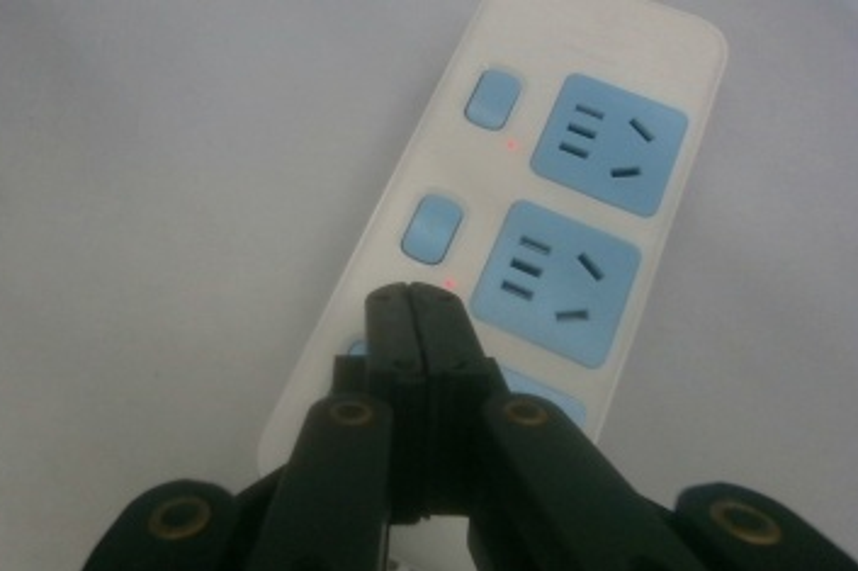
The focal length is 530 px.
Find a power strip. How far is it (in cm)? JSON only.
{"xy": [521, 219], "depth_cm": 13.4}
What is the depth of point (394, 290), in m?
0.11
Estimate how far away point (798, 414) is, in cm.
15.0
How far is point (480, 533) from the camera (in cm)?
7.3
